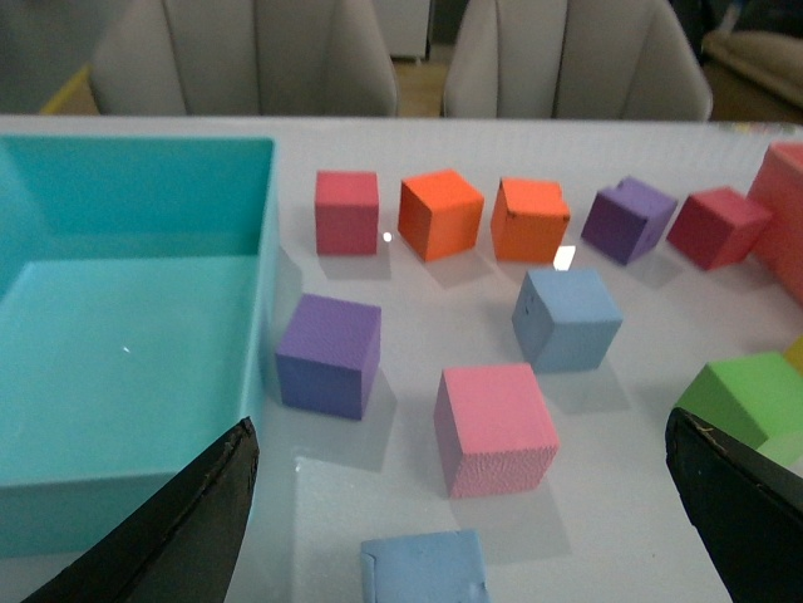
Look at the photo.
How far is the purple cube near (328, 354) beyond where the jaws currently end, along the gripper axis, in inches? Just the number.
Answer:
7.4
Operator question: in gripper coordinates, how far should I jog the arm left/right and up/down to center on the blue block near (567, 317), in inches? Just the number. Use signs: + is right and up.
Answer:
[4.5, -4.7]
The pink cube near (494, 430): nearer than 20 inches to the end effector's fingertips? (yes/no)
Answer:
Yes.
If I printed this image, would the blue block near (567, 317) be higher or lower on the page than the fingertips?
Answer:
Higher.
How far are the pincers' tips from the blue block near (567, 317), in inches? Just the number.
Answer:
11.3
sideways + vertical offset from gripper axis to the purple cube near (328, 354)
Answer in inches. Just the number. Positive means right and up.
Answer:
[-2.2, -4.6]
